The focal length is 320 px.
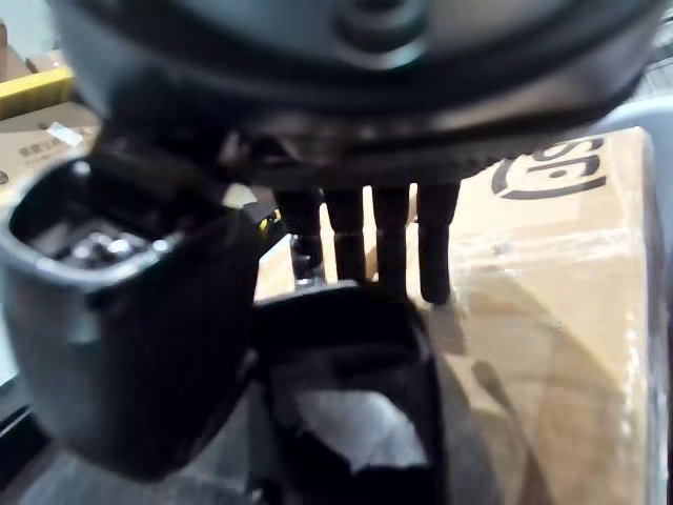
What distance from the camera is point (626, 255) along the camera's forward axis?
0.109m

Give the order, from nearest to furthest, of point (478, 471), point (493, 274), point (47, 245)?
point (47, 245)
point (478, 471)
point (493, 274)

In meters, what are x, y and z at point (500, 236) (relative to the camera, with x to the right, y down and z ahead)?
(0.069, -0.011, 0.141)

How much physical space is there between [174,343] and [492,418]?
87 mm

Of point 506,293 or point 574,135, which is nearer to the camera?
point 574,135

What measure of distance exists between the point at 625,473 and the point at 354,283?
83mm

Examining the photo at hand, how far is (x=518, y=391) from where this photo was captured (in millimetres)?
94

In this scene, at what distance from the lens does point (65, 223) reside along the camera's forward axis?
6.0 centimetres

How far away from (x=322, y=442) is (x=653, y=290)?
0.369ft

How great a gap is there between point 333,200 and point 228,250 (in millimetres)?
40

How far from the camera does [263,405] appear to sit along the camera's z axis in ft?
0.322

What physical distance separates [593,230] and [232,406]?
0.471 ft

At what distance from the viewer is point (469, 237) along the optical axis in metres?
0.150

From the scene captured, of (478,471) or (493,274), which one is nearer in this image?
(478,471)

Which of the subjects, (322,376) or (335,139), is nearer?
(335,139)

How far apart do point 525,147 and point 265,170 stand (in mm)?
53

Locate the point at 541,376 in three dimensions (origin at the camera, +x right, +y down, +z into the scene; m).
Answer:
(0.057, 0.034, 0.092)

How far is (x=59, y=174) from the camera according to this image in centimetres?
6.4

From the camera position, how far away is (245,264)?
0.251 ft

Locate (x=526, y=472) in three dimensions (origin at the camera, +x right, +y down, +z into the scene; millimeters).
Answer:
(46, 54, 80)

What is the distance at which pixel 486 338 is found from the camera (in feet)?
0.350

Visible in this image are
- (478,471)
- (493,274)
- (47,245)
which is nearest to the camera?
(47,245)

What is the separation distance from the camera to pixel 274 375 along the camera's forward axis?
10.3 cm
